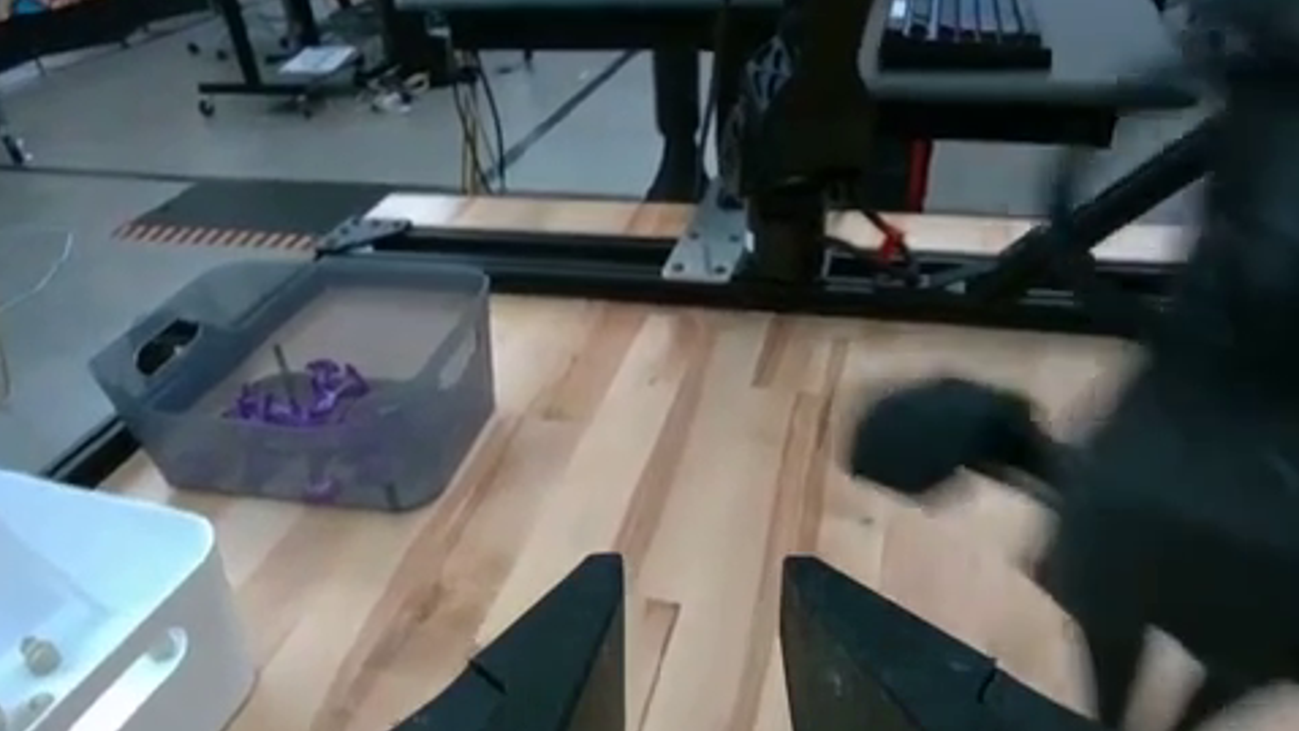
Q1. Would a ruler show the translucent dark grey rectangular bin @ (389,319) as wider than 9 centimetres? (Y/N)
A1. Y

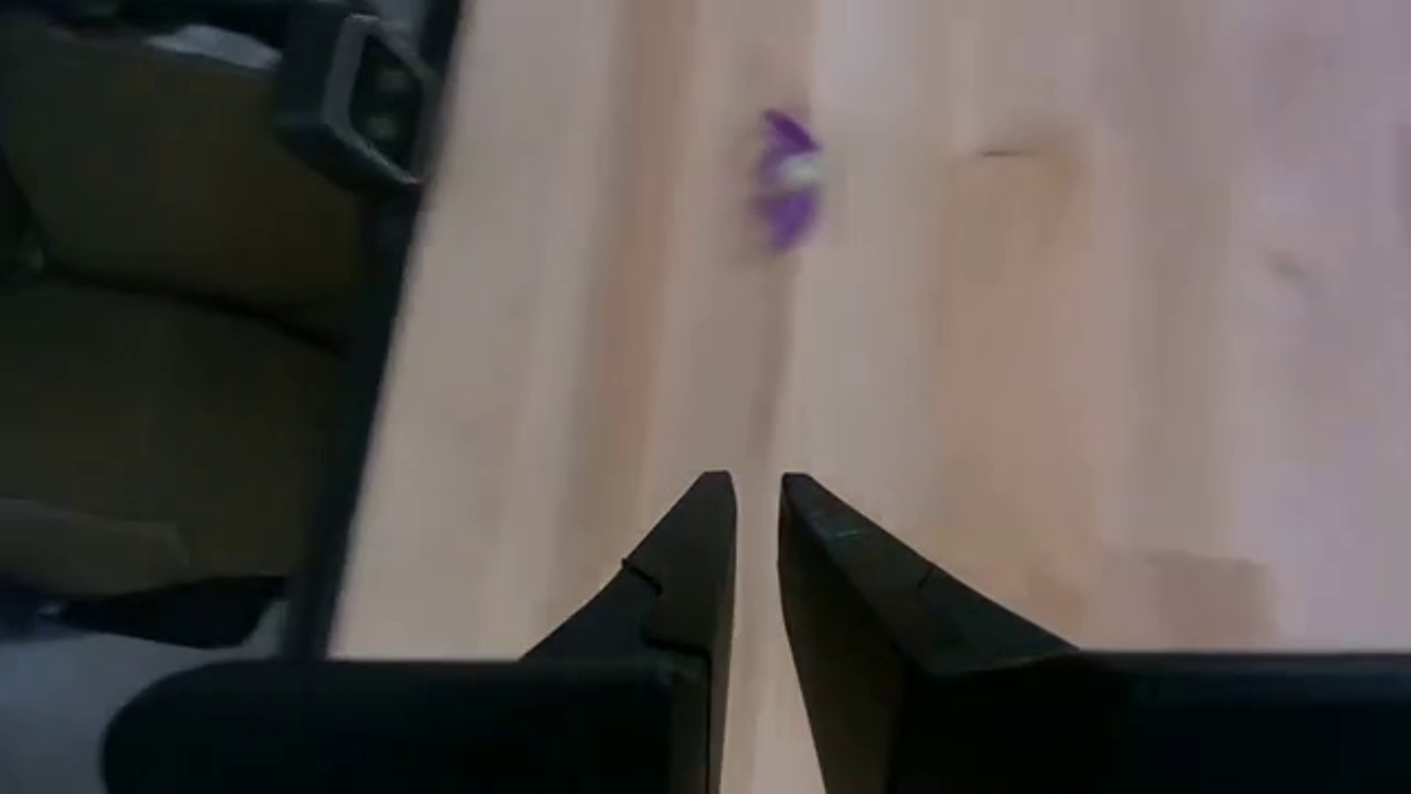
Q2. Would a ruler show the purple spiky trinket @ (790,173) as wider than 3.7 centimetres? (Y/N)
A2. N

